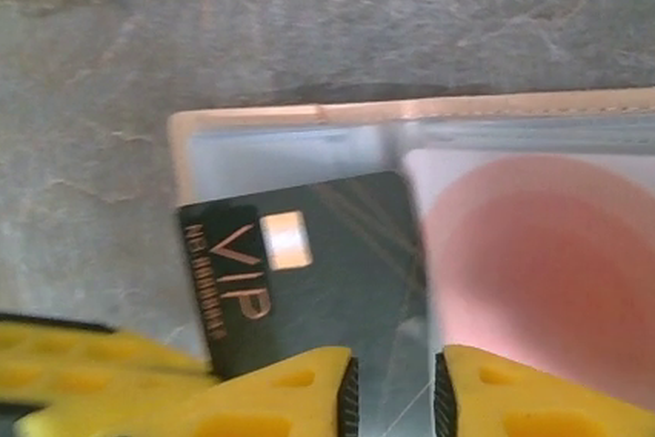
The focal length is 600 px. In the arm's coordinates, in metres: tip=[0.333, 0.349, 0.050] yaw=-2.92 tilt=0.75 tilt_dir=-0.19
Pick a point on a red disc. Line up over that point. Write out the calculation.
Red disc: at (591, 276)
Spot straight below the gripper: (468, 326)
Gap right in the image ≈ 0.021 m
Gap up in the image ≈ 0.015 m
Image right, in the arm's axes = (cos(yaw), sin(yaw)) = (cos(-2.92), sin(-2.92)) = (-0.976, -0.220)
Image up, in the arm's axes = (-sin(yaw), cos(yaw)) = (0.220, -0.976)
Move = gap right × image right + gap up × image up = 0.021 × (-0.976, -0.220) + 0.015 × (0.220, -0.976) = (-0.017, -0.019) m
New position = tip + move = (0.333, 0.349) + (-0.017, -0.019) = (0.316, 0.330) m
Length of the move = √((-0.017)² + (-0.019)²) = 0.025 m
Lined up already (within 0.02 m)? 0.025 ≥ 0.02, so no
